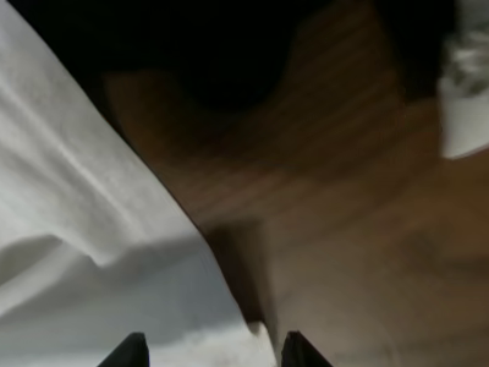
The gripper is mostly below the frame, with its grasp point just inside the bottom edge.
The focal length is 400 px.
| sideways move to the cloth at (18, 251) (inches; positive means right) | -3.2 |
| forward reach from fingertips to the cloth at (18, 251) (inches) | 2.8 |
